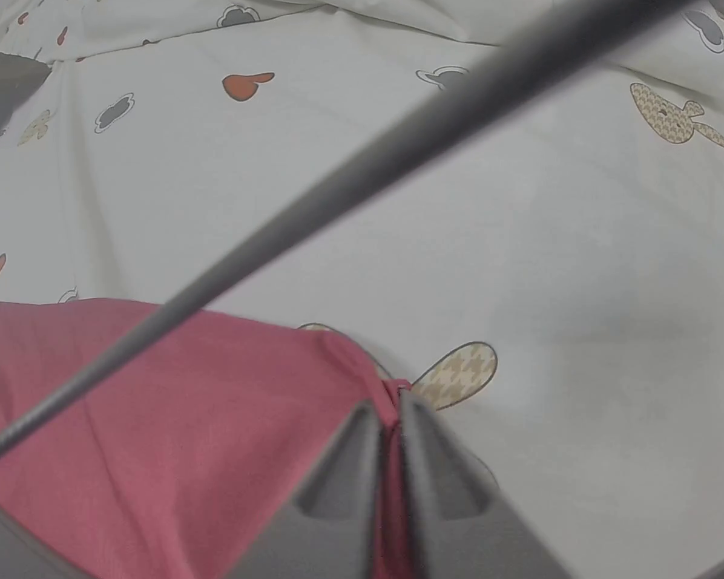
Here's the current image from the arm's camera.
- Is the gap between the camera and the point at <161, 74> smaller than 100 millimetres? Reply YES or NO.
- NO
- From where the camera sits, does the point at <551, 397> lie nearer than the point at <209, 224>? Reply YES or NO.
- YES
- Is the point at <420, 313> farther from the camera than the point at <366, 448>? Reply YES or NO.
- YES
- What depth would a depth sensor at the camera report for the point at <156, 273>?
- ~134 millimetres
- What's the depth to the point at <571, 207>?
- ~117 millimetres
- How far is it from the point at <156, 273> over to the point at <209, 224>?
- ~34 millimetres
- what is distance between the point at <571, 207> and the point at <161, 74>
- ~329 millimetres
